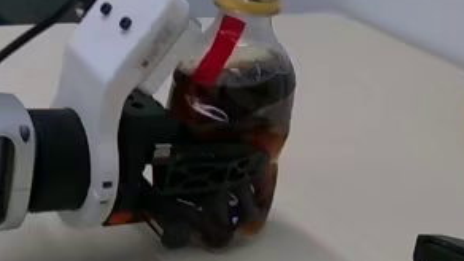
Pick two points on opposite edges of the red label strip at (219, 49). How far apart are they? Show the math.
Real size ≈ 3.4 cm
Opposite edges: (202, 83), (236, 18)
Size in the image = sqrt((236 - 202)^2 + (83 - 18)^2) = 73 px
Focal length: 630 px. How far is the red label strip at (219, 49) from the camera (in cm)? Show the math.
Depth = focal length * real size / size in the image = 630 * 3.4 / 73 = 29.3 cm
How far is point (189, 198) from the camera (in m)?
0.32
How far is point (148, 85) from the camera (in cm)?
27.5
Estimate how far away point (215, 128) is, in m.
0.31
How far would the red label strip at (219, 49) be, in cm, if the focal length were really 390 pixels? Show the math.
Depth = focal length * real size / size in the image = 390 * 3.4 / 73 = 18.2 cm
